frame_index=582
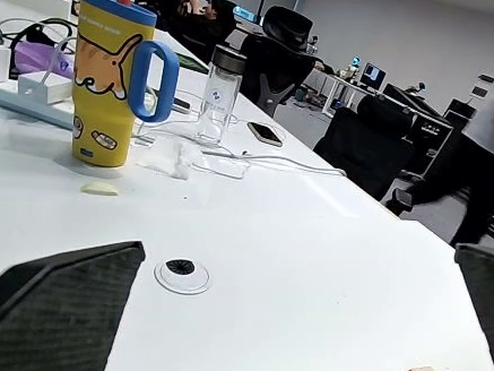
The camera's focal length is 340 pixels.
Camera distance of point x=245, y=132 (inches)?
37.7
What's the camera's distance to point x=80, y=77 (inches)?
19.0
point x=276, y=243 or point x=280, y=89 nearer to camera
point x=276, y=243
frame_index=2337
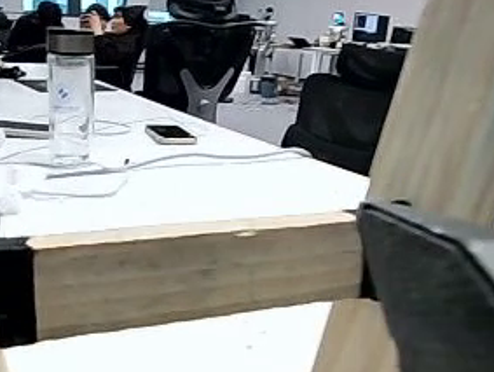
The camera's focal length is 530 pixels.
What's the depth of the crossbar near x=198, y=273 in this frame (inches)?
5.3
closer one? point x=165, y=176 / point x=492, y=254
point x=492, y=254
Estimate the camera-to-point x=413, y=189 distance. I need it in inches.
6.3
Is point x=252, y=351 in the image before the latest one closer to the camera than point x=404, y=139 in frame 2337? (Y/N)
N
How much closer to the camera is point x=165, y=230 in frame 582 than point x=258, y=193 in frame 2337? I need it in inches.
9.4
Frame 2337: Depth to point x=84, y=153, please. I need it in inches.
28.6
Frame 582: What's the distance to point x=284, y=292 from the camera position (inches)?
15.4
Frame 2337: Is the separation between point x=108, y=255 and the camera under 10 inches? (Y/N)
Y
